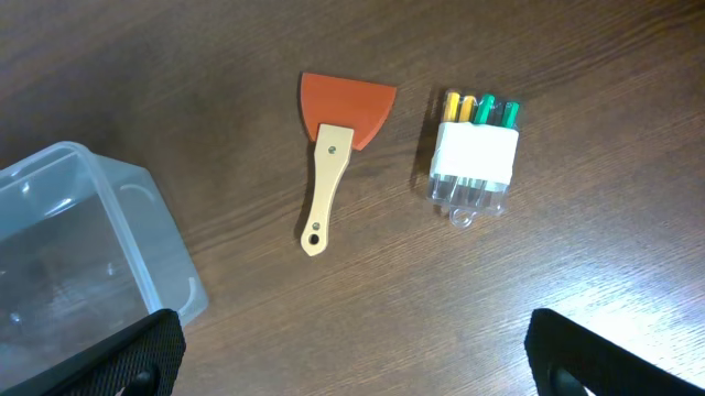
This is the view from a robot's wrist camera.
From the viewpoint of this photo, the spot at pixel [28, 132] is 41.5 cm away.
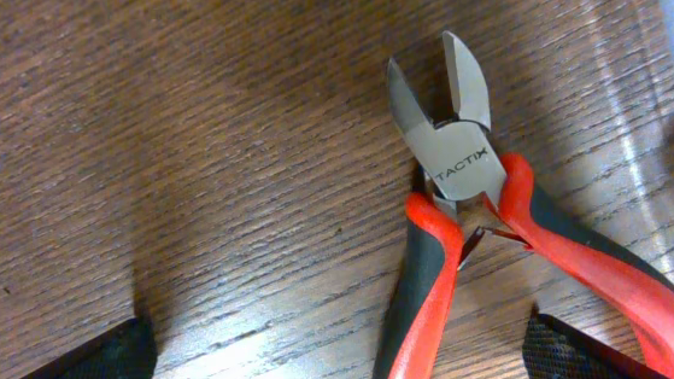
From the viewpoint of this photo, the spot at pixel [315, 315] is 9.5 cm away.
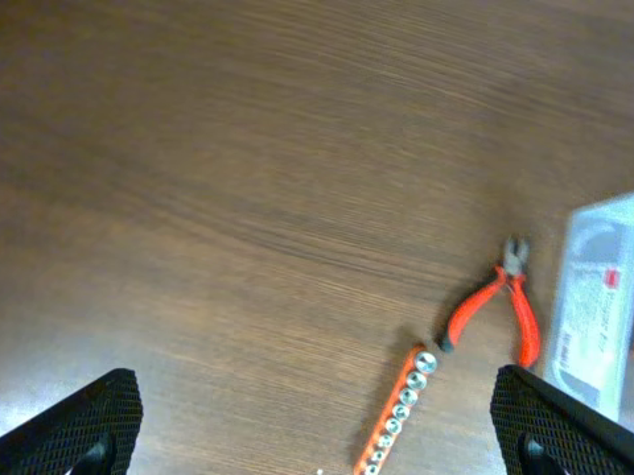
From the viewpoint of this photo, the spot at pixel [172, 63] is 37.1 cm away.
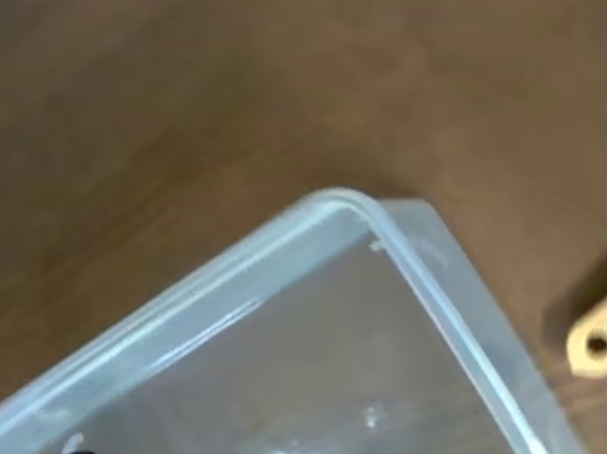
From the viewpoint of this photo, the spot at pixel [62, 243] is 43.7 cm away.
